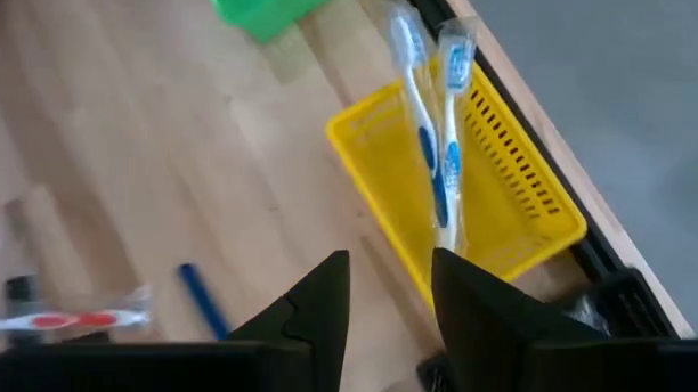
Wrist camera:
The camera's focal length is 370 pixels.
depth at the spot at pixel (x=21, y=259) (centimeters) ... 32.7
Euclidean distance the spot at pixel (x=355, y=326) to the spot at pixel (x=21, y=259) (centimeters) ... 29.8
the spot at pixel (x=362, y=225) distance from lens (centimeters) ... 30.0
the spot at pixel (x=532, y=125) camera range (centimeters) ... 29.1
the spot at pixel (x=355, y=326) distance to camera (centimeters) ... 29.0
